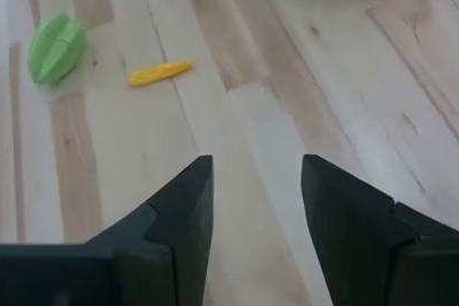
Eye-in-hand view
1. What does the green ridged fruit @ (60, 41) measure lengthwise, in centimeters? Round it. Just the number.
7
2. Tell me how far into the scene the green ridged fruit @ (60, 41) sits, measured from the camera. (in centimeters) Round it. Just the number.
38
